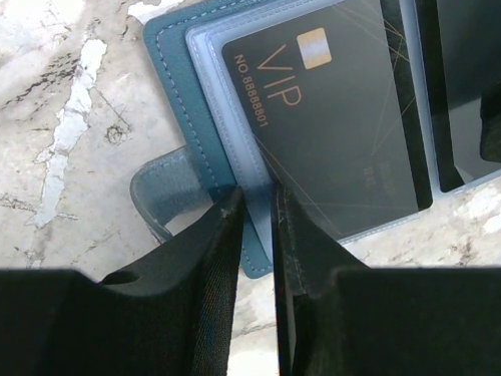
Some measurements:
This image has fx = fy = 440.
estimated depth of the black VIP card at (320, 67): 14 cm
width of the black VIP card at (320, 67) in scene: 6 cm
